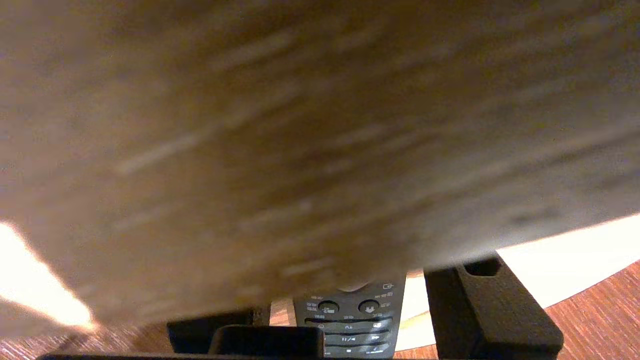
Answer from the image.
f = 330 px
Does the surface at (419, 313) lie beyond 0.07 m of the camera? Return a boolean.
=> True
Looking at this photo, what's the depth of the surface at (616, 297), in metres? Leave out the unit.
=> 0.143
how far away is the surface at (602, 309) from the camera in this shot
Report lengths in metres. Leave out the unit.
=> 0.143
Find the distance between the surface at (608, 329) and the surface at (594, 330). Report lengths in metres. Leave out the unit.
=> 0.005
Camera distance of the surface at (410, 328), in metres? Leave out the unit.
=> 0.168
